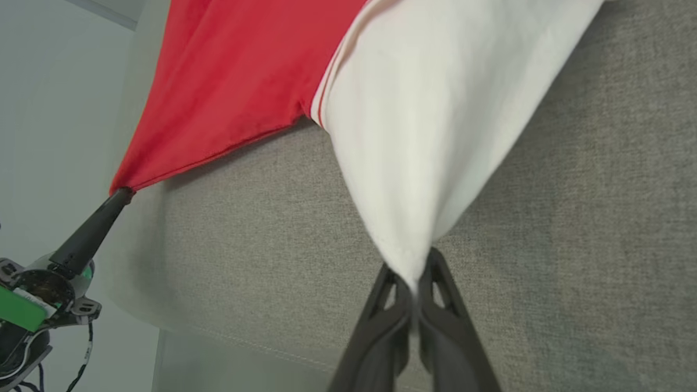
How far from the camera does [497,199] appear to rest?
0.461 feet

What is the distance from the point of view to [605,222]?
0.11m

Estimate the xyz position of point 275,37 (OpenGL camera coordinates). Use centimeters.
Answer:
(-4.5, 10.0, -25.9)

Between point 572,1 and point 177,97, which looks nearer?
point 572,1

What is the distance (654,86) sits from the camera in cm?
10.4

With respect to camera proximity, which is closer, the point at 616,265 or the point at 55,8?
the point at 616,265

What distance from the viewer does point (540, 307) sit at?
0.13 m

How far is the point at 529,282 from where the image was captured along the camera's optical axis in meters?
0.13

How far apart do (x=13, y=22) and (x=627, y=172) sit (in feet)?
3.94

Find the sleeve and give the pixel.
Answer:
(447, 105)

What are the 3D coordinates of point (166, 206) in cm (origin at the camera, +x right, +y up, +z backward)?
(-19.0, -1.2, -43.1)

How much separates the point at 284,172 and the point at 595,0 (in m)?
0.19

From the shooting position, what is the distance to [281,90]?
0.808 feet

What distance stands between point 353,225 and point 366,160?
0.09 metres

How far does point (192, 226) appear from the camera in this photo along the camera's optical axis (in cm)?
37.5

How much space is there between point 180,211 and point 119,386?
78.9 cm

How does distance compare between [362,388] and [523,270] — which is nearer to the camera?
[362,388]

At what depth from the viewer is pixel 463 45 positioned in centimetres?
11.4
